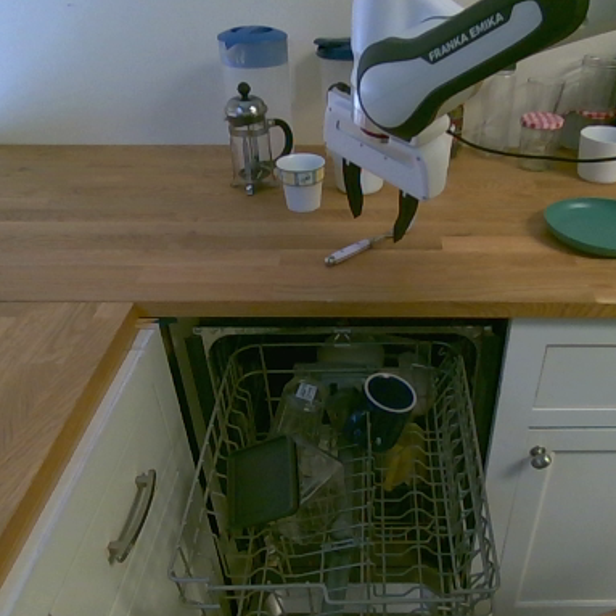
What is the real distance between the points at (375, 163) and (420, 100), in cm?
23.0
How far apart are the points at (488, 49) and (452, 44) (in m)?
0.035
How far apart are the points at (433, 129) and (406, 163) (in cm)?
6.2
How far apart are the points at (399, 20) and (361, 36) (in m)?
0.050
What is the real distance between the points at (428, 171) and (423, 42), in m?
0.205
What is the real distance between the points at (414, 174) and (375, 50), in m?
0.199
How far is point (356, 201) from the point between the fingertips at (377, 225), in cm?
4.7
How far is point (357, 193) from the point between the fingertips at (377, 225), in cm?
5.5
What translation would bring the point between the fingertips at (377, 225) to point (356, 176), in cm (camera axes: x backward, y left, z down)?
3.8, 3.1, -6.4
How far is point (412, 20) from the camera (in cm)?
70.8
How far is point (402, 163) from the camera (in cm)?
83.1
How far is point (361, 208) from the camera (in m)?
0.980
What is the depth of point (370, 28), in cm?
71.8
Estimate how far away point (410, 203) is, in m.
0.887
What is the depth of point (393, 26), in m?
0.712
